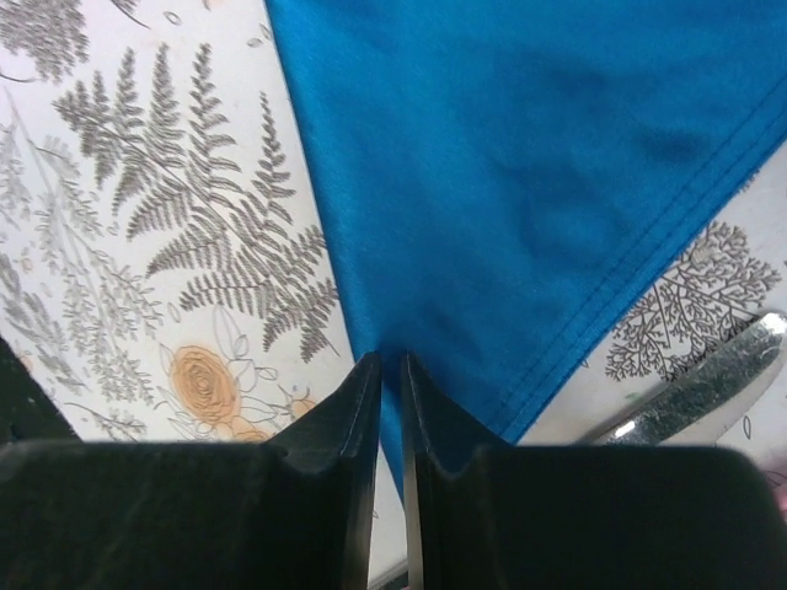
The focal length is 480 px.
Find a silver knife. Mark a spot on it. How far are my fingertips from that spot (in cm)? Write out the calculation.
Where the fingertips would meet: at (389, 362), depth ≈ 14.9 cm
Silver knife: at (708, 398), depth ≈ 13.5 cm
Ahead = object depth − fingertip depth = 13.5 − 14.9 = -1.4 cm
Right of the fingertips ≈ 9.0 cm
Down from the fingertips ≈ 0.9 cm
Distance = √(ahead² + right² + down²) = √((-1.4)² + 9.0² + 0.9²) = 9.2 cm
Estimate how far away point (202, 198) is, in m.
0.188
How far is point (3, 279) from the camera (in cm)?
26.2
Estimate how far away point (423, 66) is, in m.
0.139
